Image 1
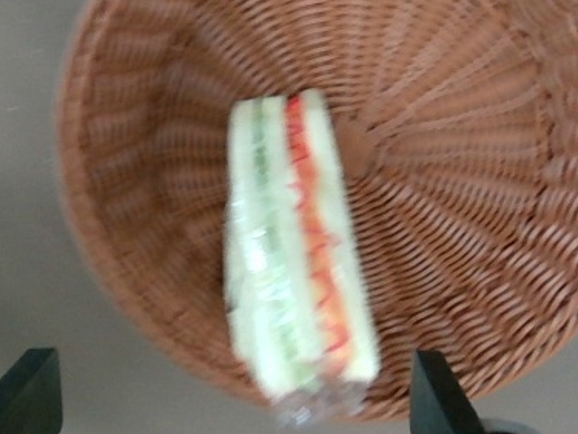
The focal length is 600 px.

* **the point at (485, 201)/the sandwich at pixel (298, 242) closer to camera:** sandwich at pixel (298, 242)
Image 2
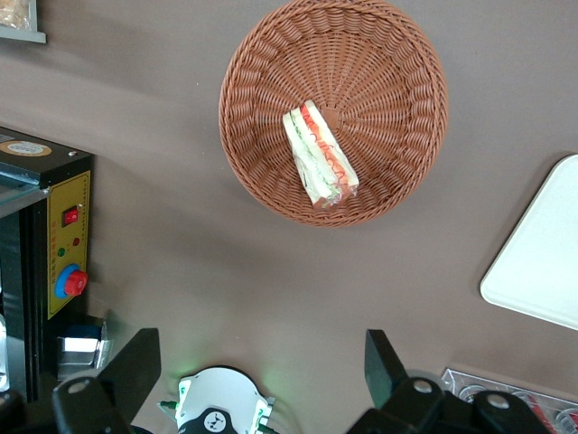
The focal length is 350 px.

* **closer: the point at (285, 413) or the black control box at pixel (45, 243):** black control box at pixel (45, 243)
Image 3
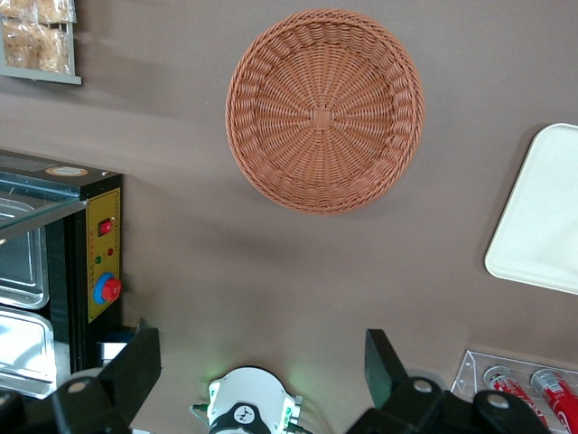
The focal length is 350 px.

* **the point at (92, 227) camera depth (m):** 0.57
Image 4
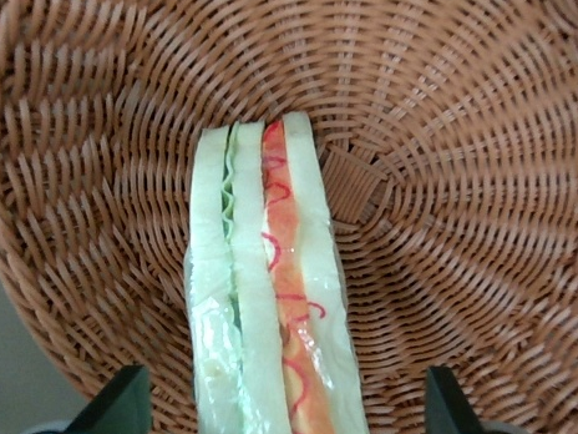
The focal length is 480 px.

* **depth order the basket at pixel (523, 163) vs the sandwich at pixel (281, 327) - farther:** basket
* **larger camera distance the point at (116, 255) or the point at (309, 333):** point at (116, 255)
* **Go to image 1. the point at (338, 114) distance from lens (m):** 0.32
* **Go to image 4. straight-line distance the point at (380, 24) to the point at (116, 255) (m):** 0.16
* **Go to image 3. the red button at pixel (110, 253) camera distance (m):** 0.64
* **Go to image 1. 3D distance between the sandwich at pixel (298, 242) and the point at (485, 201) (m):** 0.13
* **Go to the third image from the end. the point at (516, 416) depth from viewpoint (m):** 0.09
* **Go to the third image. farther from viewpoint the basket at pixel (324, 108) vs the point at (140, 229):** point at (140, 229)
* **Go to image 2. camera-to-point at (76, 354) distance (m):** 0.63
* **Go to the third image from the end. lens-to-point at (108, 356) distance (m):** 0.72
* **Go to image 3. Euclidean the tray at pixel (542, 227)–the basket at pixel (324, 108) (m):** 0.41
